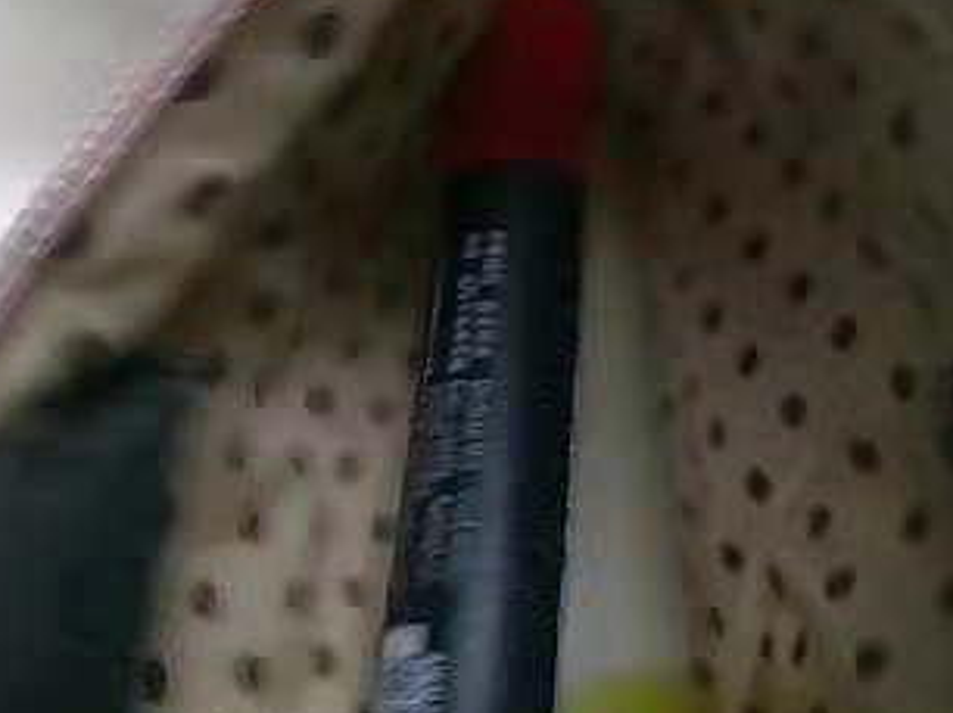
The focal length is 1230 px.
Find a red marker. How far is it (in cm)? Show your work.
Pixel: (474, 499)
Edges: (402, 514), (566, 526)
Size in the image = √((566 − 402)² + (526 − 514)²) = 164 px
Actual size ≈ 1.7 cm
Depth = focal length × actual size / size in the image = 1230 × 1.7 / 164 = 12.8 cm
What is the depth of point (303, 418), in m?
0.132
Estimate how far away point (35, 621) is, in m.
0.068
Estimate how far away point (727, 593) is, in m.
0.141
